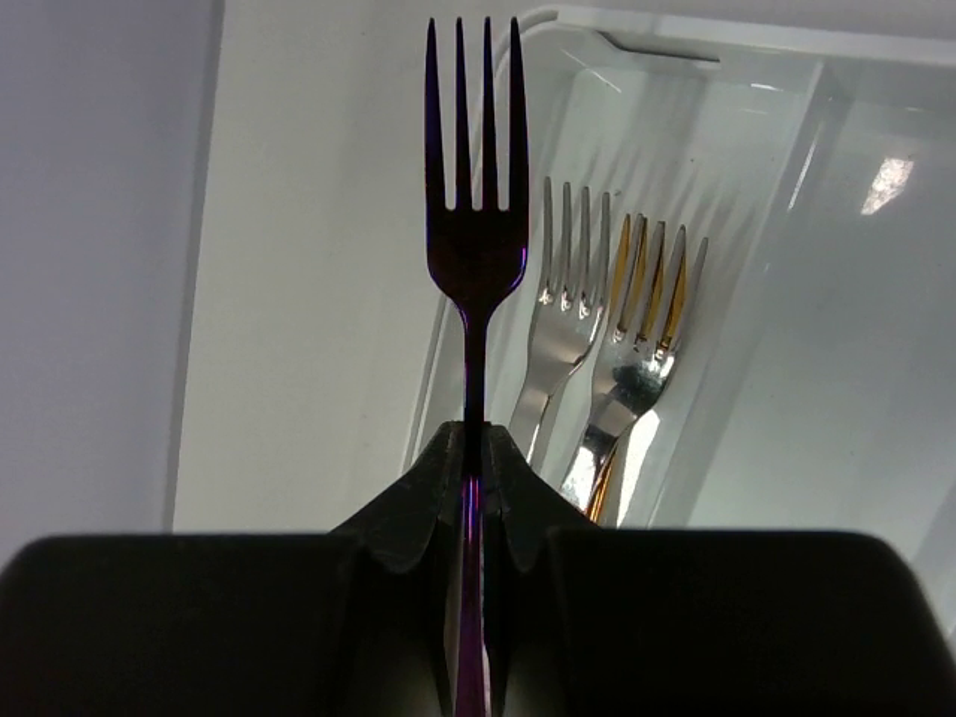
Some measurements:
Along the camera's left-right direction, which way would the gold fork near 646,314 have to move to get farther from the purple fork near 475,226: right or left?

right

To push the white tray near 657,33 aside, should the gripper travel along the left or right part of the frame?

right

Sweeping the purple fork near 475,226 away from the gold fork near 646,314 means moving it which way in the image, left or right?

left

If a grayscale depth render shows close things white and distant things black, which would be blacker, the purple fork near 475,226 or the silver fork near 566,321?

the silver fork

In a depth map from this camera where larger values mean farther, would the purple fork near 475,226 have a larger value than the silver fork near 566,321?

no

